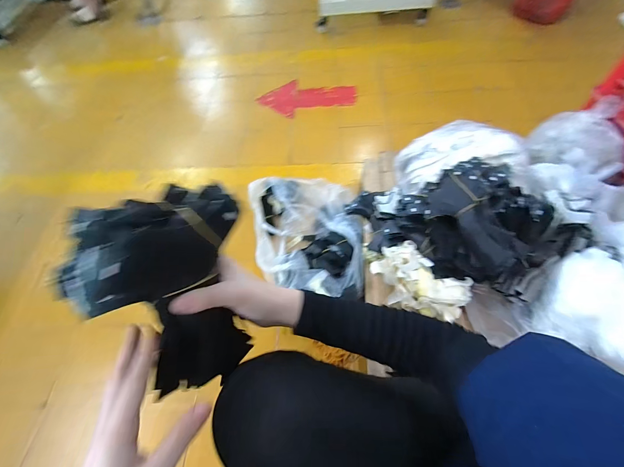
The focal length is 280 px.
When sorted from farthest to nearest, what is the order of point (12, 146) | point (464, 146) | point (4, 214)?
point (12, 146) → point (4, 214) → point (464, 146)

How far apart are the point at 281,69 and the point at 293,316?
1.29 m

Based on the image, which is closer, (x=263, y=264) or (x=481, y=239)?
(x=481, y=239)

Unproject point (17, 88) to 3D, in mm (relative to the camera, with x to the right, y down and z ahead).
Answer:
(-1344, -663, 1281)

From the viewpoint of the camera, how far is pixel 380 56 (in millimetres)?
1372

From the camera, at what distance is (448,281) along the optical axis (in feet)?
2.01

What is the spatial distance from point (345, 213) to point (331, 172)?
0.28m

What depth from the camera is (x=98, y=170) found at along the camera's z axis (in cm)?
106.8

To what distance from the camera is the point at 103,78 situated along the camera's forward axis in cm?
131.7

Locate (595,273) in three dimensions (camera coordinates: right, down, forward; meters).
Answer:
(0.538, 0.076, 0.533)

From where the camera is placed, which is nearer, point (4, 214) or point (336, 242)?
point (336, 242)

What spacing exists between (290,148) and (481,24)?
1.19 meters

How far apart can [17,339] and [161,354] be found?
0.94 m

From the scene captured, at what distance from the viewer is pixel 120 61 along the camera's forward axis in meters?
1.39

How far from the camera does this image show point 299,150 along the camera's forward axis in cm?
108.6

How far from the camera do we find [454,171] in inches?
24.02

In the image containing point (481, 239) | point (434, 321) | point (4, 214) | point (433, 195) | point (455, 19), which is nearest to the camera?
point (434, 321)

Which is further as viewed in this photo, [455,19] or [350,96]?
[455,19]

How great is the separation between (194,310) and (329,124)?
1.02 m

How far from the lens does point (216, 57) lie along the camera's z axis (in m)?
1.47

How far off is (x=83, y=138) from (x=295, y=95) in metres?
0.87

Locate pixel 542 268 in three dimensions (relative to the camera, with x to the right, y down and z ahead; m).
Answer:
(0.510, 0.077, 0.621)

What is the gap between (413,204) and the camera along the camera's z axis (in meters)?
0.67
